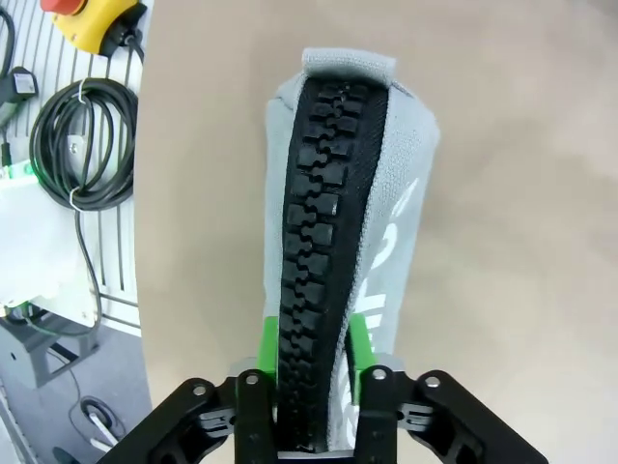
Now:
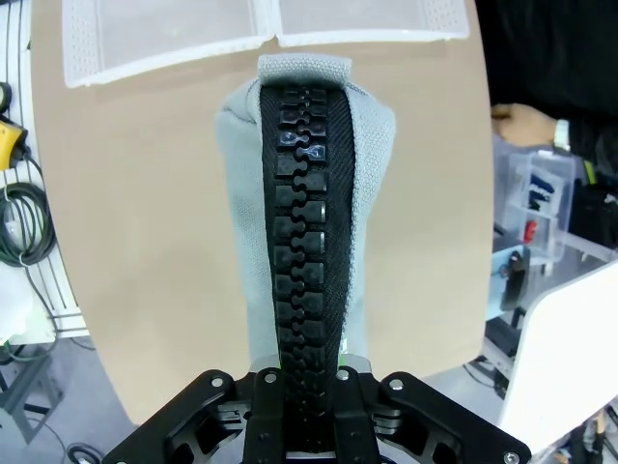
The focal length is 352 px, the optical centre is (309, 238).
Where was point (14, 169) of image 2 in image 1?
[108, 58]
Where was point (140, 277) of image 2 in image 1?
hidden
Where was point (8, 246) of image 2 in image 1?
[60, 170]
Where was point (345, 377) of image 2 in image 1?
on the gripper
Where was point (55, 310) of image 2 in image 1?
[106, 287]
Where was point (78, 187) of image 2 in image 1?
[215, 88]
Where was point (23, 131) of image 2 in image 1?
[138, 5]
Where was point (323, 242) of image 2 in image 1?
moved
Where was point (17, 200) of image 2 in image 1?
[96, 106]
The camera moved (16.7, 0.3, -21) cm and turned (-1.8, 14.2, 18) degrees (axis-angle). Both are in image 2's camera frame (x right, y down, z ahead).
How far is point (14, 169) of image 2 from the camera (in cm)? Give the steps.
In image 1: (108, 58)
Lens distortion: too large to triangulate
Depth ≈ 44.1 cm
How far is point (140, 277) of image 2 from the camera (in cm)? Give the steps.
In image 1: hidden, so can't triangulate
Depth ≈ 40.6 cm
